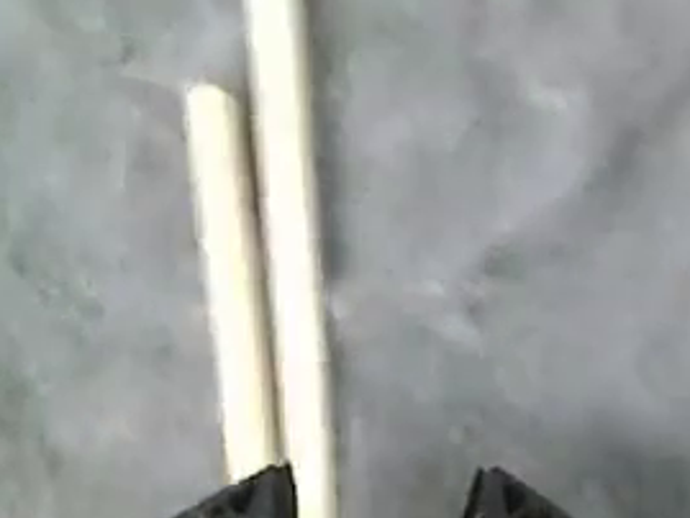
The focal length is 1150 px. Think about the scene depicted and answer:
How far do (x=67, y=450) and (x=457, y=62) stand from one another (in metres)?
0.071

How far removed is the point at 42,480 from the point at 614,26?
9.5cm

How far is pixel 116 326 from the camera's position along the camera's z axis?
0.150m

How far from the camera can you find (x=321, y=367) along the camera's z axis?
148mm

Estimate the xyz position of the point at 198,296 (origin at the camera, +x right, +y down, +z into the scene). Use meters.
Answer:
(-0.019, 0.005, 0.151)

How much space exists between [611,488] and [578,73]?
5.4 cm

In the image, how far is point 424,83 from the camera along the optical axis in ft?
0.500

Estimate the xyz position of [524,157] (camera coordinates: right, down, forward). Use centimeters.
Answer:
(2.4, -1.3, 15.1)

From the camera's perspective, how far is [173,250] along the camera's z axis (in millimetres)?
151

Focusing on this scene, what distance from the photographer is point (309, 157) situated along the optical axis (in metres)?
0.151

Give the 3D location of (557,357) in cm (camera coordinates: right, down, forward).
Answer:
(2.8, 1.3, 14.9)

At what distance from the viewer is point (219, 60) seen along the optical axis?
0.502 ft

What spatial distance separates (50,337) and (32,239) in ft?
0.042

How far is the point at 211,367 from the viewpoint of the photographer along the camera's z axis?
0.491ft

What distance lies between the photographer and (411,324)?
0.492 feet

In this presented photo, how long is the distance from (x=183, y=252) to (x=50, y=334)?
0.066 feet

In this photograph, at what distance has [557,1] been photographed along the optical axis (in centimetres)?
15.3

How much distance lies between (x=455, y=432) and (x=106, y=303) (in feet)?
0.158
